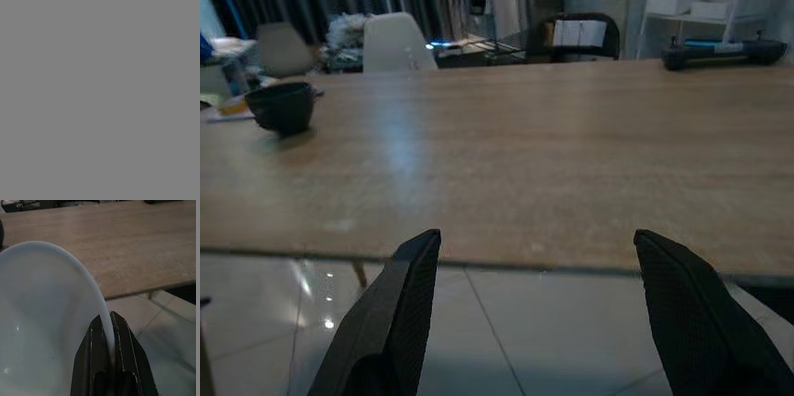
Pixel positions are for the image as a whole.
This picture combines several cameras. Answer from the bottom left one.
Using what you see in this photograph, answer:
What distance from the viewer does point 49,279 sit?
12.4 cm

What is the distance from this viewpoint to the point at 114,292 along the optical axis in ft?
0.94

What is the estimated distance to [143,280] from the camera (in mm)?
310

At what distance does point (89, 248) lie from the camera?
0.40 meters

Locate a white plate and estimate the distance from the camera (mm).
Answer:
(31, 322), 140 mm

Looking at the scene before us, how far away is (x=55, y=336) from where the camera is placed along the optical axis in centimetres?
12.7

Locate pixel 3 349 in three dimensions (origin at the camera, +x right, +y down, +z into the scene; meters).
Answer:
(-0.084, 0.046, 0.144)

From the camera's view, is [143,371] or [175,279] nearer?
[143,371]

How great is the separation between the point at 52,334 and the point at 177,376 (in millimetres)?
897

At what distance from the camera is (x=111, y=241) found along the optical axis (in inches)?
17.14

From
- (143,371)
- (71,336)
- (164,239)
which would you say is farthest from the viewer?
(164,239)

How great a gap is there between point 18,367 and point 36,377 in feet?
0.07

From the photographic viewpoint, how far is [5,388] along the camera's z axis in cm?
13.4

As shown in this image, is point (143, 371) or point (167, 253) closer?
point (143, 371)

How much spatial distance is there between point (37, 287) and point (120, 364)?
0.308ft

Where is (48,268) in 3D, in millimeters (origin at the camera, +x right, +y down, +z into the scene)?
(-36, -21, 121)

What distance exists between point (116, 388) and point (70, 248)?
378 millimetres

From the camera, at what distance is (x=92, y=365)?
0.07 m
